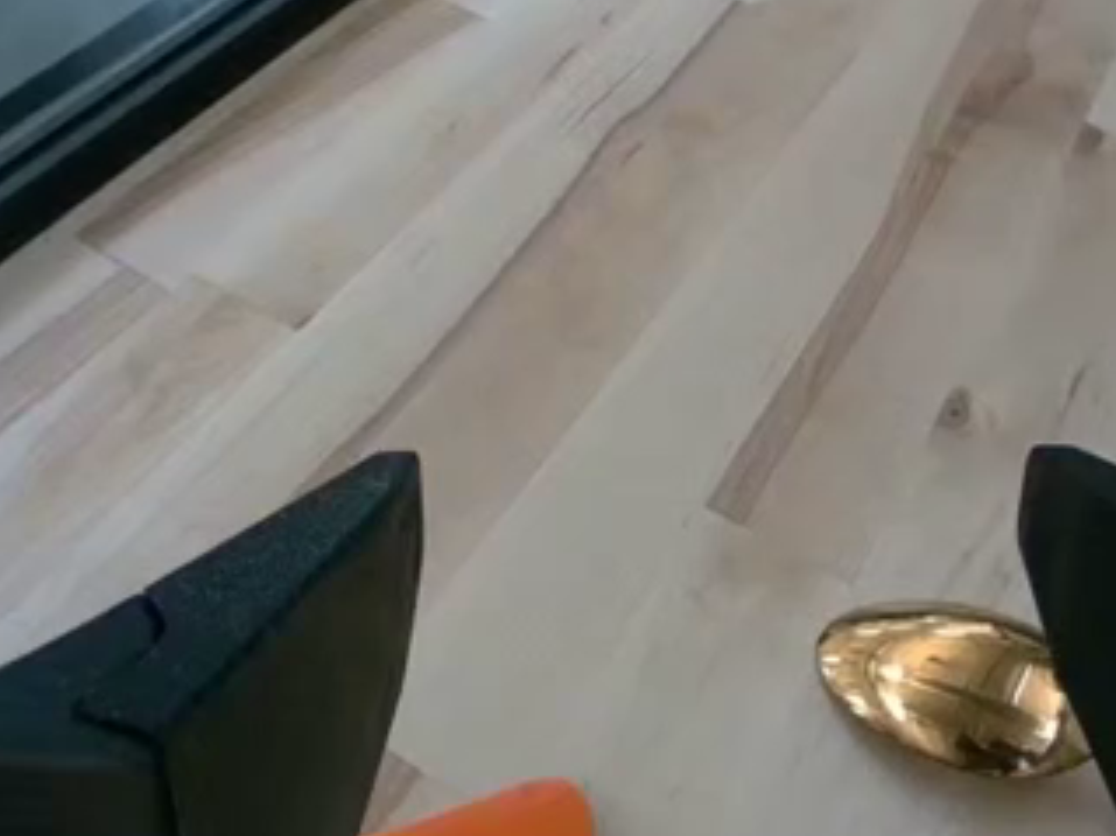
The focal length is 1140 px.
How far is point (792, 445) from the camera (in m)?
0.32
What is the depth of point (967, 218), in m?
0.39
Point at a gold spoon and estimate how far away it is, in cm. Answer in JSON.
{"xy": [935, 669], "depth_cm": 27.2}
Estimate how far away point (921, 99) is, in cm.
43.1
